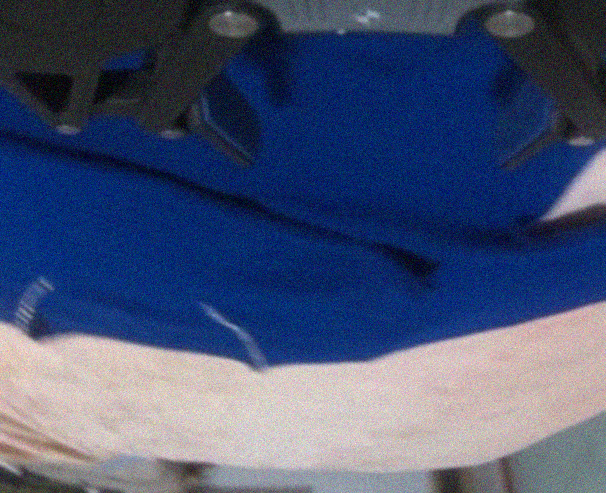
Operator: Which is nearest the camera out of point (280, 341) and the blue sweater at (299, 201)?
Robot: the blue sweater at (299, 201)
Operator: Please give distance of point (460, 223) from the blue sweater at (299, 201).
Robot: 3.5in
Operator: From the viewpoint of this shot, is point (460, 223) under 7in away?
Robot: no
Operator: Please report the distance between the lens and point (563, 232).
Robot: 9.6in
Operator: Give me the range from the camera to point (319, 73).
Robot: 7.1in
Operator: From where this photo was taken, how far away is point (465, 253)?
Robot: 10.2in
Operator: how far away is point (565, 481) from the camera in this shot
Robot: 44.2in
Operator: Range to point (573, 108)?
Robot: 2.9in
